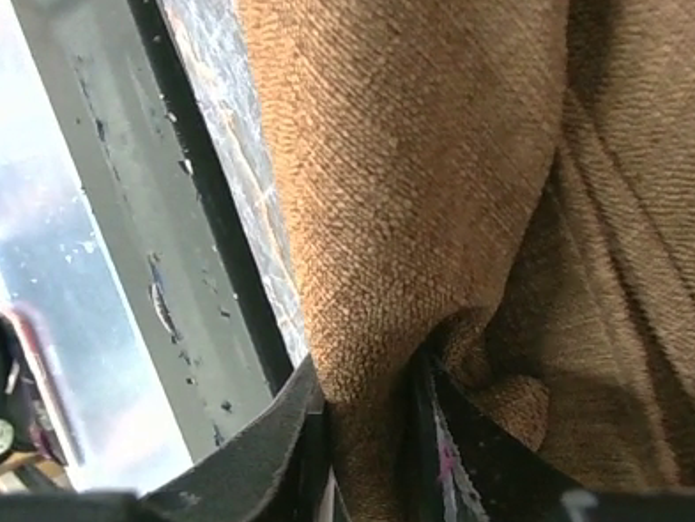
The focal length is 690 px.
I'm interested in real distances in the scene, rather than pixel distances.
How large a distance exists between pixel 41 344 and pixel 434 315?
0.522 meters

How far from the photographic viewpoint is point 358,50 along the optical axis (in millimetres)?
90

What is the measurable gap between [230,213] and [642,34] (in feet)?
0.531

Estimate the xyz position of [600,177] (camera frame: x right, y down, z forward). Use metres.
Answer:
(0.042, -0.014, 0.113)

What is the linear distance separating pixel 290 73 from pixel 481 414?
0.189ft

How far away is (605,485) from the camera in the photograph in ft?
0.436

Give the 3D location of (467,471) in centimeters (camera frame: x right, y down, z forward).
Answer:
(1.5, 2.6, 8.4)

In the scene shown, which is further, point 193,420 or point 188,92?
point 193,420

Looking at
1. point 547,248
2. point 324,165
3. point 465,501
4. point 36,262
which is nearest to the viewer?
point 465,501

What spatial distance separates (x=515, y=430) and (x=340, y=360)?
1.67 inches

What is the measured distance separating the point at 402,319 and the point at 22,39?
0.982 feet

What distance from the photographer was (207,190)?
0.242m

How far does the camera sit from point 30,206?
0.433 m

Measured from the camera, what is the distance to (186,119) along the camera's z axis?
238 millimetres

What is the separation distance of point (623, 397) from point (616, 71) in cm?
5.8

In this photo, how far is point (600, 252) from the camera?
0.117 meters

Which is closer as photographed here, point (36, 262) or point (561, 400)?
point (561, 400)

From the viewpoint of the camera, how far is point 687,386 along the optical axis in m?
0.113

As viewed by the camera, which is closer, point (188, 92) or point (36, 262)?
point (188, 92)

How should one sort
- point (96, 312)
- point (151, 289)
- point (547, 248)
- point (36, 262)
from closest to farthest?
point (547, 248) < point (151, 289) < point (96, 312) < point (36, 262)

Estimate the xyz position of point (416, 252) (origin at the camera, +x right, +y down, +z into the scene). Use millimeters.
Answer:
(10, -1, 103)

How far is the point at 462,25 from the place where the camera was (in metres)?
0.091

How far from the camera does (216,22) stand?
196 millimetres
